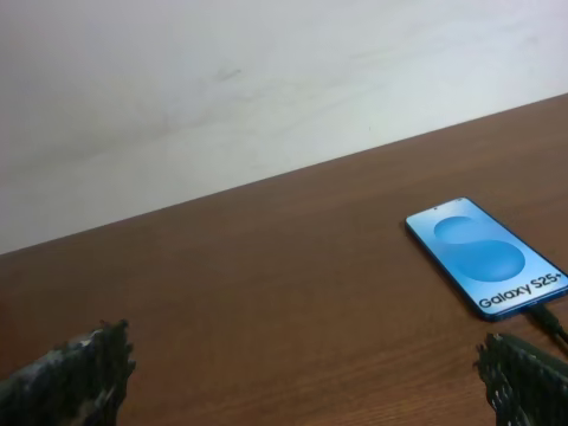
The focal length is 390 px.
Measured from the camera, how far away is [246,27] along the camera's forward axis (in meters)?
0.54

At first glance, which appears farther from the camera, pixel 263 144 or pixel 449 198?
pixel 263 144

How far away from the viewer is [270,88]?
0.58 metres

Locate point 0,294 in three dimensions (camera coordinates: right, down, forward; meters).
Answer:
(-0.397, 0.114, 0.568)

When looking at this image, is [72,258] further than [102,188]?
No

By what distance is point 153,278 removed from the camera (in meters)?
0.48

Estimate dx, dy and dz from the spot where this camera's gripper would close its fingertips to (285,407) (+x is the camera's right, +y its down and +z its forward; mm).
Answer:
(-5, 106, 180)

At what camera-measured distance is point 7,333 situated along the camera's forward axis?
476mm

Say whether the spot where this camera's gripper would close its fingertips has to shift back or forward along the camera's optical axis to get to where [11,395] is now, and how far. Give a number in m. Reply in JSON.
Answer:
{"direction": "back", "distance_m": 0.031}

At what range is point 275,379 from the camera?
11.75 inches

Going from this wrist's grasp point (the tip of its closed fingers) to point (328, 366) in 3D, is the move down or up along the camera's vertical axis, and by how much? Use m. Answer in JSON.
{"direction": "down", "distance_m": 0.084}

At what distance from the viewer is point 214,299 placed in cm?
40.7

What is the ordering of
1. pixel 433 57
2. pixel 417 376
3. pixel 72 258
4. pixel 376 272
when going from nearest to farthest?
pixel 417 376 → pixel 376 272 → pixel 433 57 → pixel 72 258

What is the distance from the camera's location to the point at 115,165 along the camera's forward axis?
630mm

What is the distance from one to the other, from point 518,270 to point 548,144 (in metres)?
0.26

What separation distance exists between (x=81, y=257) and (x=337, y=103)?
451mm

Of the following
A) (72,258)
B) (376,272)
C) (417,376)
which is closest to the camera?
(417,376)

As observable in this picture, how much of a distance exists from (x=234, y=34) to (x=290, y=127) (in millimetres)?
152

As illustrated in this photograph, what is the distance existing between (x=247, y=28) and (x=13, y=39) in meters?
0.32

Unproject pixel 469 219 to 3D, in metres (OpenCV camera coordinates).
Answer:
(0.186, 0.007, 0.373)

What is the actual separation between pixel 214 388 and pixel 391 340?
0.14 meters

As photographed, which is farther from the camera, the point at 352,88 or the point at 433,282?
the point at 352,88

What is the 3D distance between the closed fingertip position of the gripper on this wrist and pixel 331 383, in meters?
0.21

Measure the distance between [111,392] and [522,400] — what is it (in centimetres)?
9.4

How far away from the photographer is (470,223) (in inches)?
14.52

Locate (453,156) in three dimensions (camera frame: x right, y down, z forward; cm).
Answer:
(23.5, -7.8, 51.4)

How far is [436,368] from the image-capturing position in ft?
0.86
